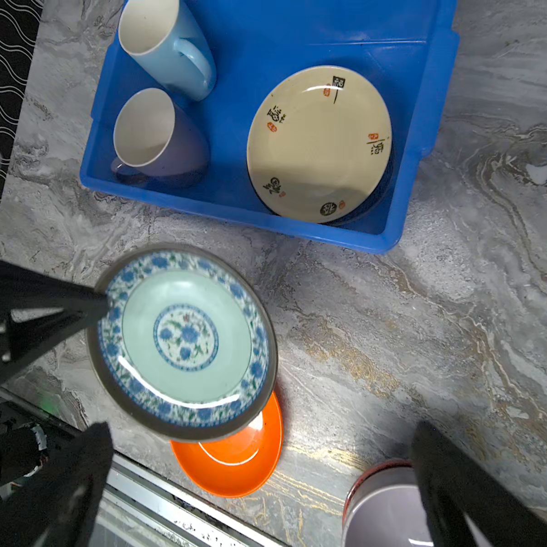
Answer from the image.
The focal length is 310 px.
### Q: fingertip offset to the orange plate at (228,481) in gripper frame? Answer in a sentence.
That's 3.3 centimeters to the left, 27.5 centimeters down and 14.6 centimeters forward.

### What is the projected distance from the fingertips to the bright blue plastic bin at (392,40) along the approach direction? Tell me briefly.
34.6 centimeters.

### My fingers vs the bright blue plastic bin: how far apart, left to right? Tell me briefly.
From here, 15.3 centimeters to the right.

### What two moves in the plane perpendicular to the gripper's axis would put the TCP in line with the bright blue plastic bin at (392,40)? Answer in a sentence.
To center the bright blue plastic bin at (392,40) on the tool axis, the gripper moves 15.3 centimeters to the right and 14.3 centimeters up.

